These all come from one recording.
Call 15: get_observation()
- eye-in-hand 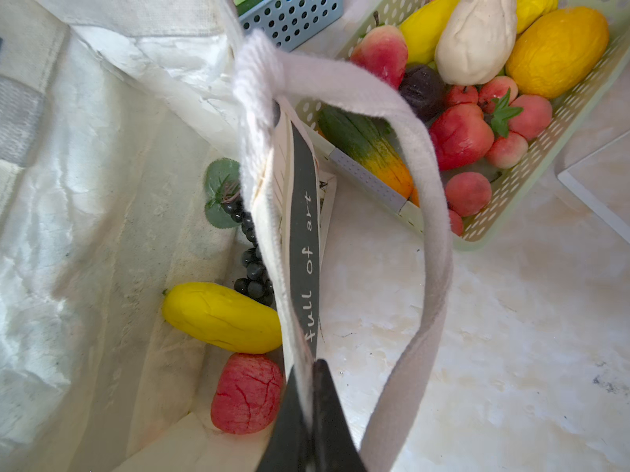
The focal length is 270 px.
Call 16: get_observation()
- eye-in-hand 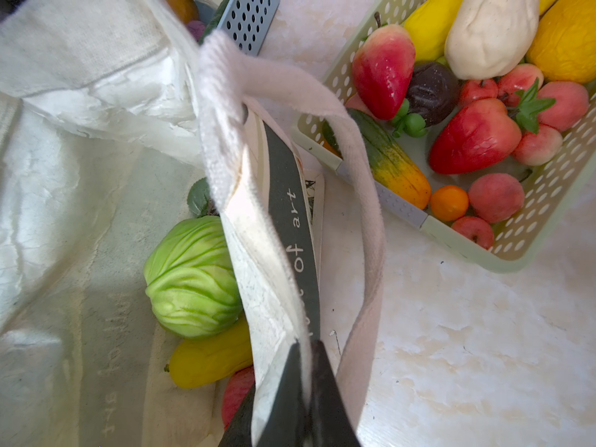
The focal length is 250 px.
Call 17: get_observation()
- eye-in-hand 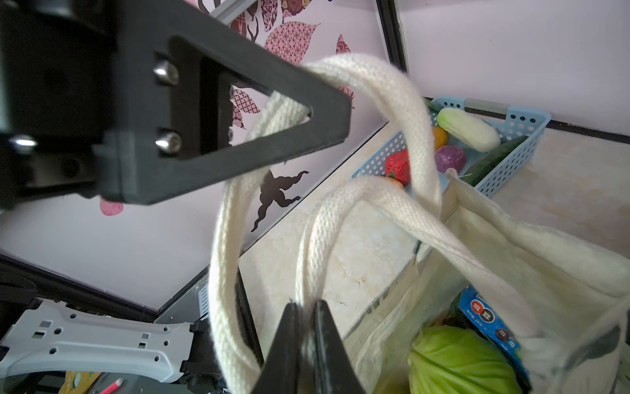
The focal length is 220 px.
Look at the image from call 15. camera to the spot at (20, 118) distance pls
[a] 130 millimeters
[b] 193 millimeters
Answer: a
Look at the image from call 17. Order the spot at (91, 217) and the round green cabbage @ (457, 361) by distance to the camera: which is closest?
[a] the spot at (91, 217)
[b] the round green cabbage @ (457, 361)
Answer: b
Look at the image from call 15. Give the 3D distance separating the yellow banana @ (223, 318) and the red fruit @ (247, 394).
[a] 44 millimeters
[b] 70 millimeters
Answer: b
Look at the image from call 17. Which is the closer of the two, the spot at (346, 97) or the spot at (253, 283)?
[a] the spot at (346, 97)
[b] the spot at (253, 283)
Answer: a
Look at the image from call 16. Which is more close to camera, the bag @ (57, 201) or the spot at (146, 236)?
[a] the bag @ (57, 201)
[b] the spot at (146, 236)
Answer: a
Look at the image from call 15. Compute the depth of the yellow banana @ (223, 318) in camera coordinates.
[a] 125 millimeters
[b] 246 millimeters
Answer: b
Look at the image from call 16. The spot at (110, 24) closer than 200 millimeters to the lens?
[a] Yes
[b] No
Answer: a
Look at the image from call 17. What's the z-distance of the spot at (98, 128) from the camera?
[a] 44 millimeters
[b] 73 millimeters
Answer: b
